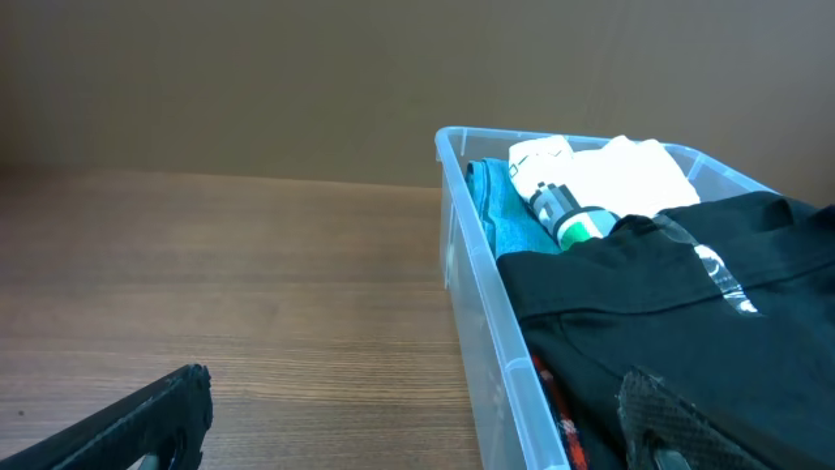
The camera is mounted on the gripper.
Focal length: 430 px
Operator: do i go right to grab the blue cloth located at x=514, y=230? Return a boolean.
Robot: True
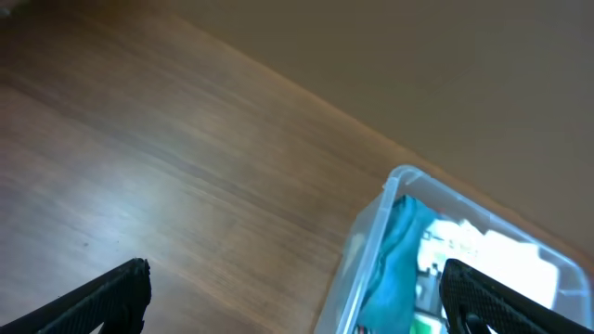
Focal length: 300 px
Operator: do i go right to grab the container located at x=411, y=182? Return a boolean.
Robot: True
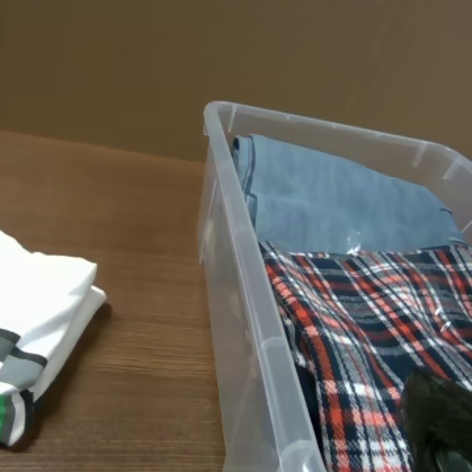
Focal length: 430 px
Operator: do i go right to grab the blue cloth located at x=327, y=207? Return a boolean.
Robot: True
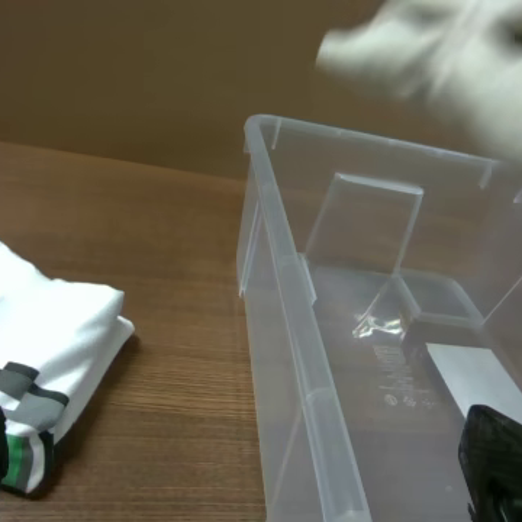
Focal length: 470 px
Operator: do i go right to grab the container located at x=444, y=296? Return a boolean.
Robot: True
